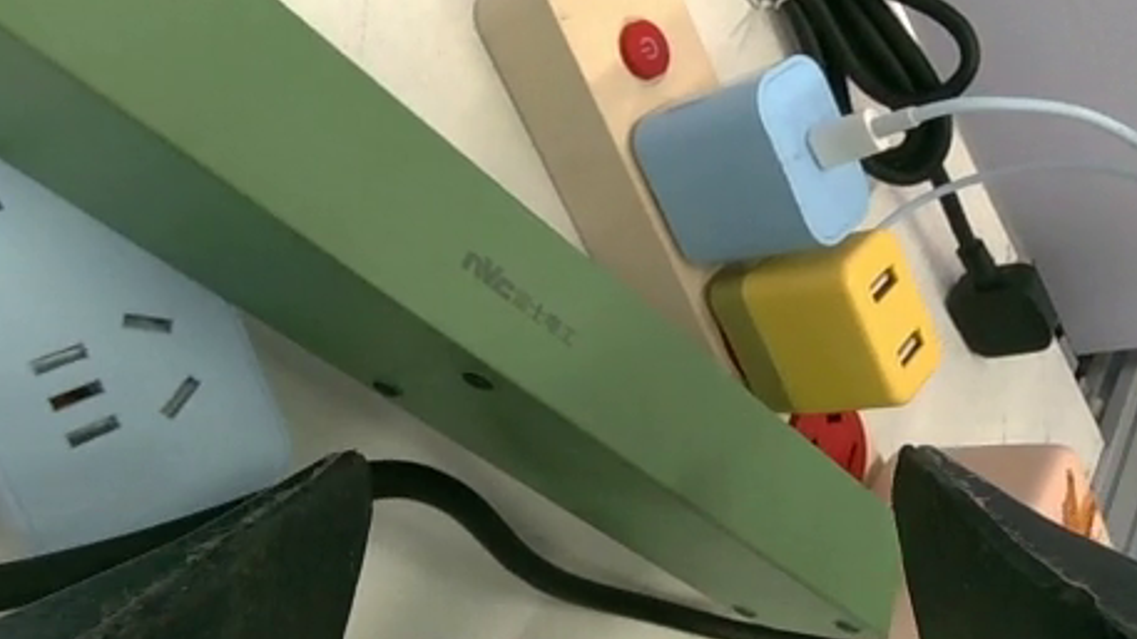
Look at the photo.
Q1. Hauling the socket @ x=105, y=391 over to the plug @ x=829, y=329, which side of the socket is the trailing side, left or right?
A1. left

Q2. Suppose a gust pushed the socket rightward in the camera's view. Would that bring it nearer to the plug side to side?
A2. yes

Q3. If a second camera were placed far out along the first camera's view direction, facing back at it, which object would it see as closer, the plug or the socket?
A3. the plug

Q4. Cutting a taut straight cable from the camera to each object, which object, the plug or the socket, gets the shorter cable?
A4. the socket

